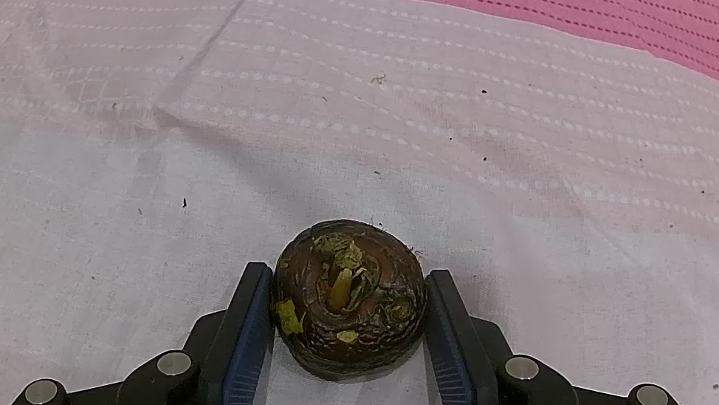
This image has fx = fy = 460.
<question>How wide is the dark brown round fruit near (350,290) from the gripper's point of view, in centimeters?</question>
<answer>That'd be about 3.9 cm.</answer>
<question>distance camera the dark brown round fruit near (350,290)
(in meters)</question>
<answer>I'd say 0.102 m.</answer>
